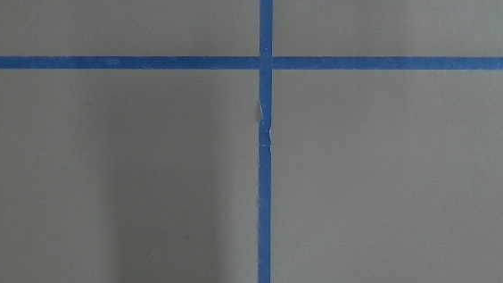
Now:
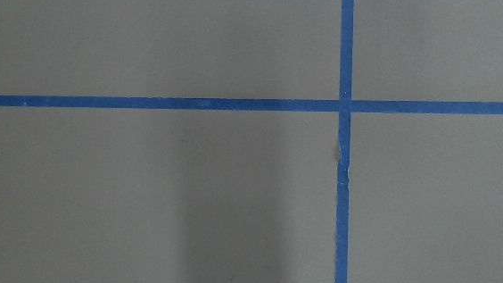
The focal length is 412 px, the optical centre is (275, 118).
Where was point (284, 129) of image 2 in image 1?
[201, 89]
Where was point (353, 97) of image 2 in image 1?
[274, 53]
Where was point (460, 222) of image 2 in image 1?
[385, 182]
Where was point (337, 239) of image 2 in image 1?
[260, 204]
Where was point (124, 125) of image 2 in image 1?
[22, 87]
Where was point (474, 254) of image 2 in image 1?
[399, 214]
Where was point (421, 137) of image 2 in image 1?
[345, 94]
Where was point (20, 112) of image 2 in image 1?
out of view
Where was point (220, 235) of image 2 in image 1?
[134, 204]
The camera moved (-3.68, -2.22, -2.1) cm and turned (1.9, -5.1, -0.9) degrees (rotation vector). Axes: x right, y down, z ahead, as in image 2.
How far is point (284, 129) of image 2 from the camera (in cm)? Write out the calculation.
Match in image 1: (201, 89)
Lens distortion: small
Corrected for the turn = (201, 89) rotated by (-1.9, 5.1, 0.9) degrees = (239, 102)
Shift in x = 239 - 284 = -45 px
Pixels from centre = 239 - 275 = -36 px
Depth = (focal length * move right - pixels from centre * move ahead) / shift = (412 * (-3.68) - (-36) * (-2.1)) / (-45) = (-1516.16 - 75.6) / (-45) = -1591.76 / (-45) = 35.4 cm
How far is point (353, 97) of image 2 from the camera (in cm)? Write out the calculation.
Match in image 1: (274, 53)
Lens distortion: small
Corrected for the turn = (274, 53) rotated by (-1.9, 5.1, 0.9) degrees = (312, 67)
Shift in x = 312 - 353 = -41 px
Pixels from centre = 312 - 275 = 37 px
Depth = (focal length * move right - pixels from centre * move ahead) / shift = (412 * (-3.68) - 37 * (-2.1)) / (-41) = (-1516.16 - (-77.7)) / (-41) = -1438.46 / (-41) = 35.1 cm
